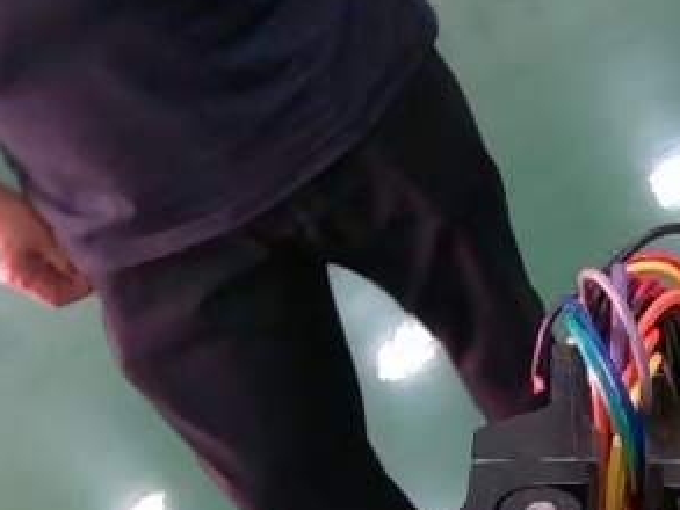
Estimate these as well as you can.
Is it pixel (x=138, y=307) or pixel (x=650, y=117) that's farther from the camera? Answer: pixel (x=650, y=117)
Is it pixel (x=544, y=181) or pixel (x=49, y=425) that's farther from the camera? Answer: pixel (x=49, y=425)
From this vantage point, how far off is pixel (x=576, y=68)? A rough figure will do. Spell it out. Answer: two hundred fifty-eight centimetres
